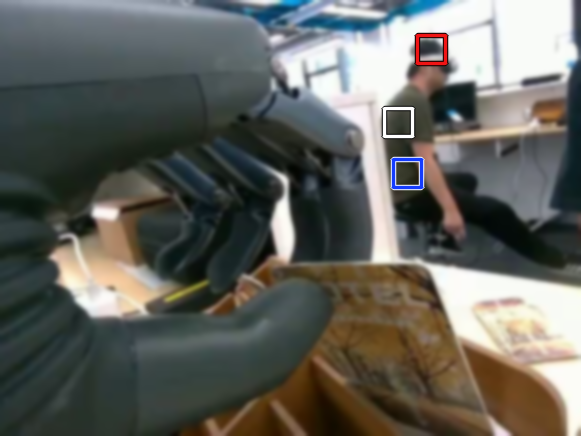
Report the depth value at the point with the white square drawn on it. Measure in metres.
1.69
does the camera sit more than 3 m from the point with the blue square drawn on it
no
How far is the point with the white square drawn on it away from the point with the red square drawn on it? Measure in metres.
0.36
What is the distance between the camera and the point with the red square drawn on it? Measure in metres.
1.69
